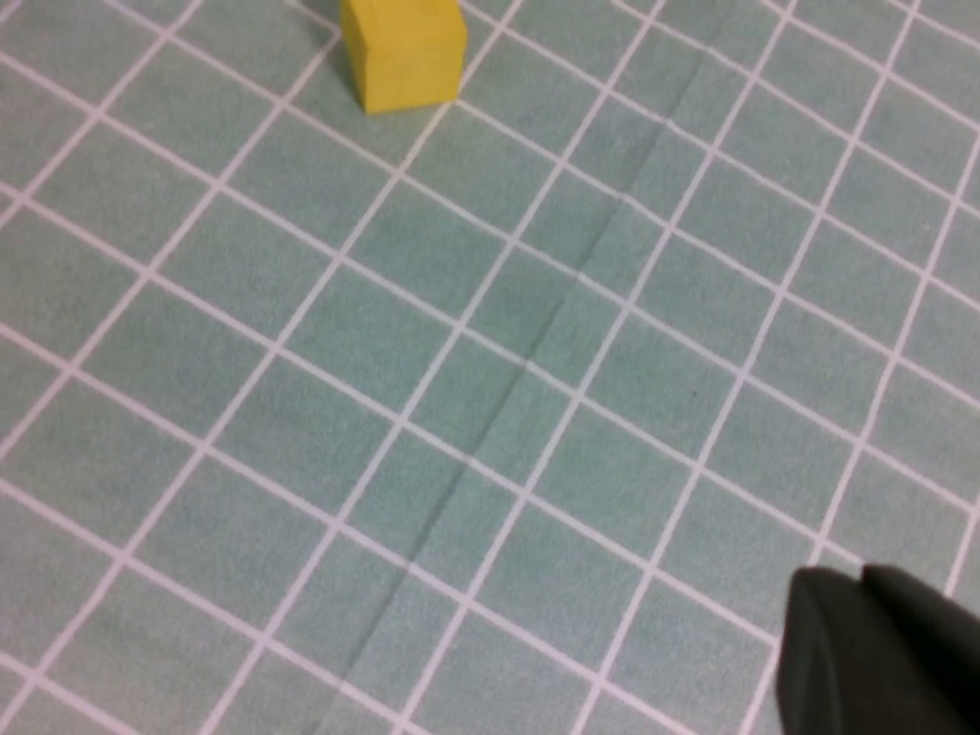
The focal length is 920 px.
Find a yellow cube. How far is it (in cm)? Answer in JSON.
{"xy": [406, 45], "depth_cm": 32.7}
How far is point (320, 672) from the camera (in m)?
0.28
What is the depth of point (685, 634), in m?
0.31
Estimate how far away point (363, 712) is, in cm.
28.3
